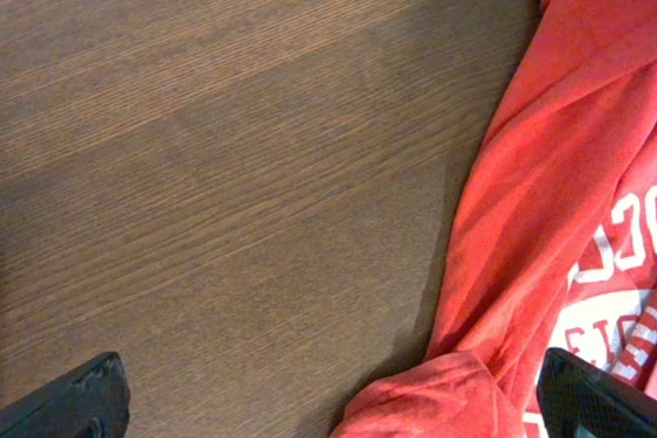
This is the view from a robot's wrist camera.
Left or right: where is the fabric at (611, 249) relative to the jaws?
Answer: Right
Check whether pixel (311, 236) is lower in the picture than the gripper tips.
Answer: No
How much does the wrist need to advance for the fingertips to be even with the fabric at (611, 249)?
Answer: 0.185 m
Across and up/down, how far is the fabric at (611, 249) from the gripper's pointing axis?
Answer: Right 0.184 m, then down 0.077 m
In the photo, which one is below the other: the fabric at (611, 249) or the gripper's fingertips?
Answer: The gripper's fingertips
